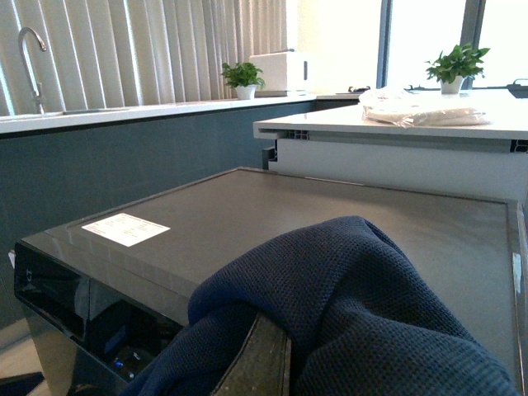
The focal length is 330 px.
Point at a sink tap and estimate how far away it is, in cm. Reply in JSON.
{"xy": [39, 105], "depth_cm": 167.0}
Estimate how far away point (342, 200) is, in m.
0.606
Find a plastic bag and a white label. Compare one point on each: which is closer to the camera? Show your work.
Plastic bag: pixel (404, 109), depth ~ 68.5 cm
White label: pixel (124, 228), depth ~ 48.7 cm
Depths: 48.7 < 68.5
Closer: white label
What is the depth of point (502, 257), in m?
0.390
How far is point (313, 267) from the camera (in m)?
0.078
